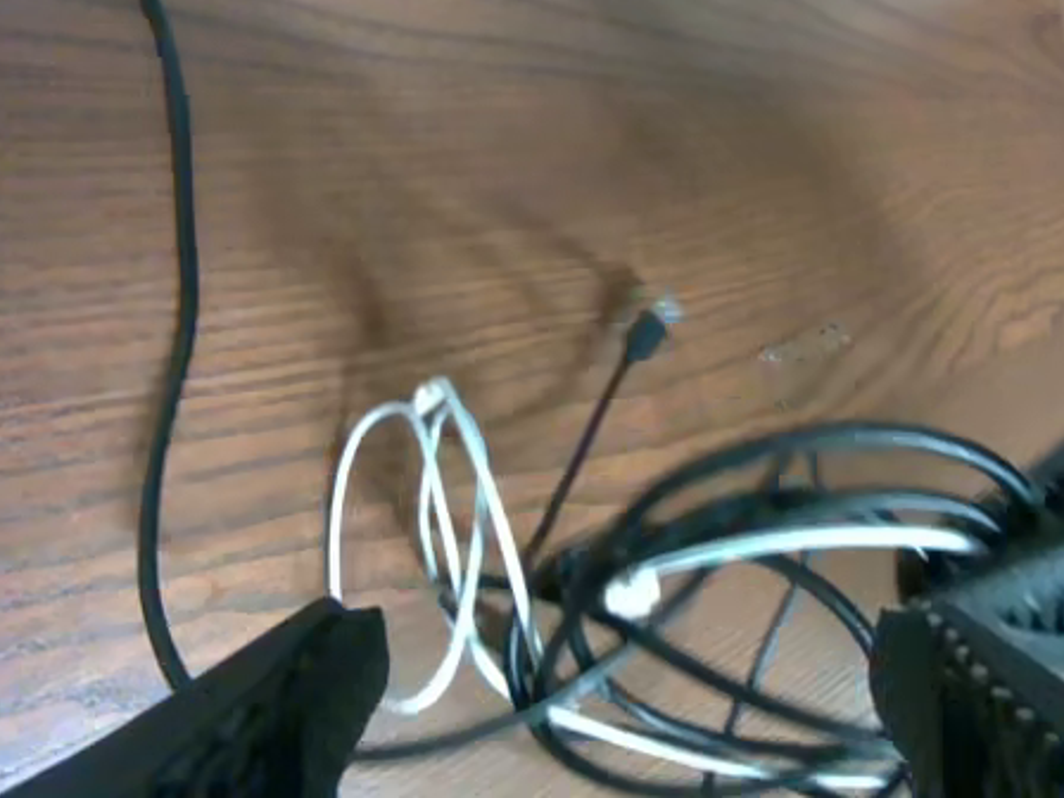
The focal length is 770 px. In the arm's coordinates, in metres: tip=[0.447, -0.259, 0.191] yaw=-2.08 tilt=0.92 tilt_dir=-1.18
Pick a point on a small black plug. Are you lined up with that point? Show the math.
Small black plug: at (649, 326)
Spot straight below the gripper: (234, 577)
Error right in the picture ~ 0.167 m
Error up in the picture ~ 0.113 m
Picture right, in the arm's axes = (cos(yaw), sin(yaw)) = (cos(-2.08), sin(-2.08)) = (-0.487, -0.873)
Picture up, in the arm's axes = (-sin(yaw), cos(yaw)) = (0.873, -0.487)
Move = error right * picture right + error up * picture up = 0.167 * (-0.487, -0.873) + 0.113 * (0.873, -0.487) = (0.017, -0.201) m
Target = tip + move = (0.447, -0.259) + (0.017, -0.201) = (0.464, -0.460) m
Length of the move = sqrt(0.017**2 + (-0.201)**2) = 0.202 m
Lined up (within 0.02 m)? 0.202 >= 0.02, so no
